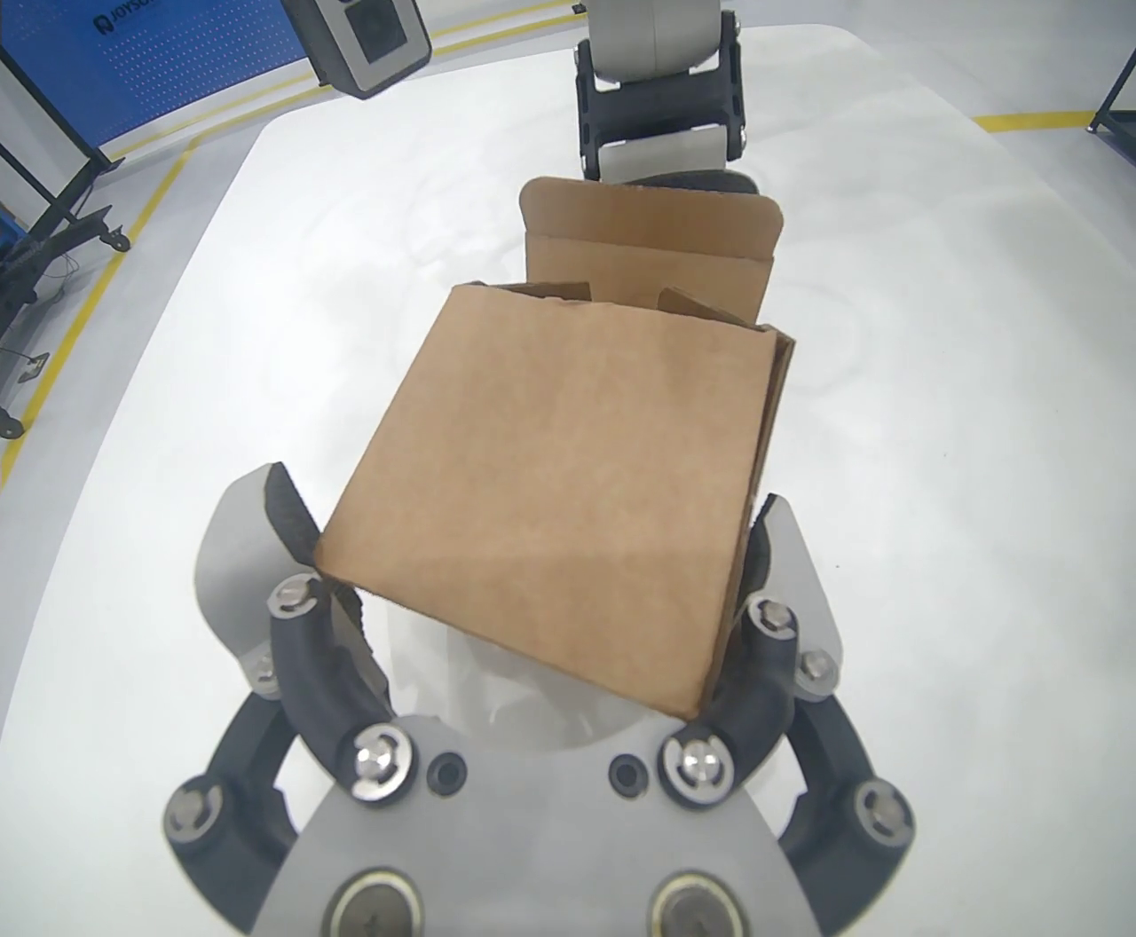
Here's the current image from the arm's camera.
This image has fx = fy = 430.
Does the width of the carton at 554,486 exceed 200 millimetres?
a) No
b) Yes
-> a)
please estimate depth for the carton at 554,486
a) 36 millimetres
b) 24 millimetres
c) 85 millimetres
d) 56 millimetres
-> c)
